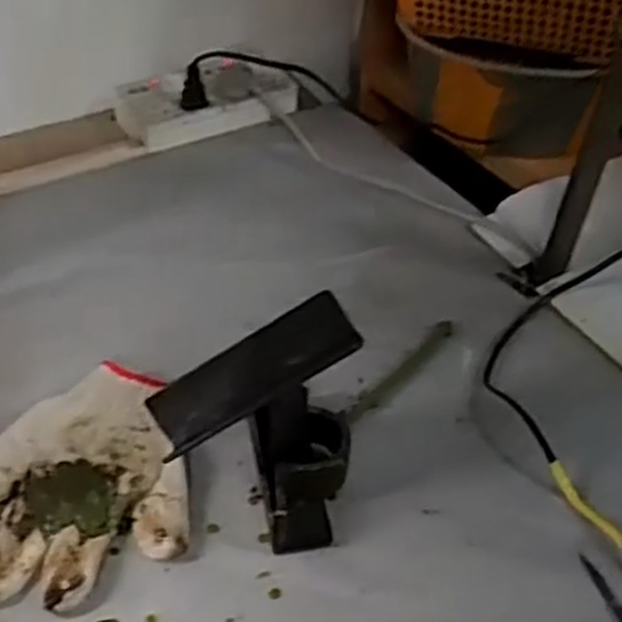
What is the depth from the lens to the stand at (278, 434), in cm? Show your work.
Edges: (165, 460), (363, 339)
Physical size across the view ≈ 14.1 cm
Size in pixels = sqrt((363 - 165)^2 + (460 - 339)^2) = 232 px
Focal length ≈ 880 px
Distance = focal length * physical size / size in pixels = 880 * 14.1 / 232 = 53.5 cm
